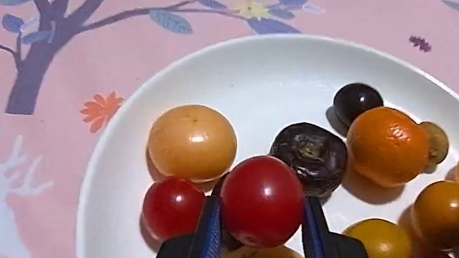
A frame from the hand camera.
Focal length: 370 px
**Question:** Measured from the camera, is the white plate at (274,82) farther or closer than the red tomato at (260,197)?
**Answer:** farther

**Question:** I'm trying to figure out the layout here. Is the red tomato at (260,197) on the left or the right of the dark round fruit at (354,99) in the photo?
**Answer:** left

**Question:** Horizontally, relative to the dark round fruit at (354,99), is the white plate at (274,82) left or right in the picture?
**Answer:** left

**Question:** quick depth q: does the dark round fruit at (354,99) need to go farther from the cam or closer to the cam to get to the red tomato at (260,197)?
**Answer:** closer

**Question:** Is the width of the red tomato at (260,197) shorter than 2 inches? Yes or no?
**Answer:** yes

